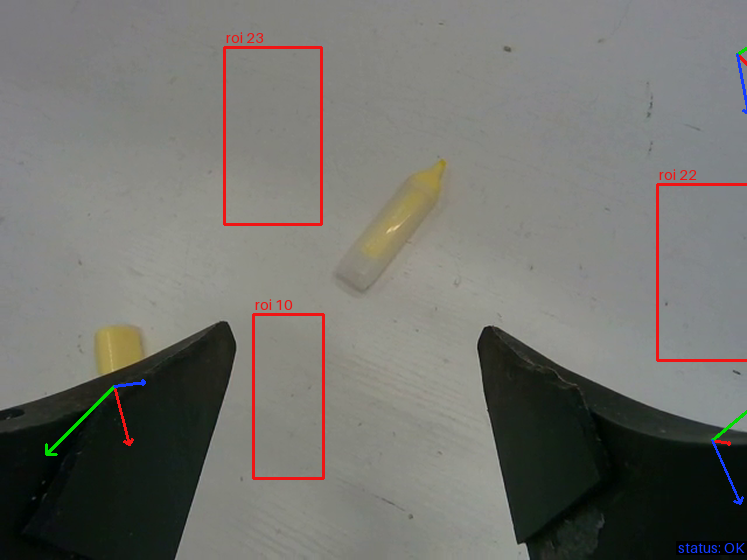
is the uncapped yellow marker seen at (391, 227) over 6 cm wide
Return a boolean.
False

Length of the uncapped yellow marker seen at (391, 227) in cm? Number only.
10

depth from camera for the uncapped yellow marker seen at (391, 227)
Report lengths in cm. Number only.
28

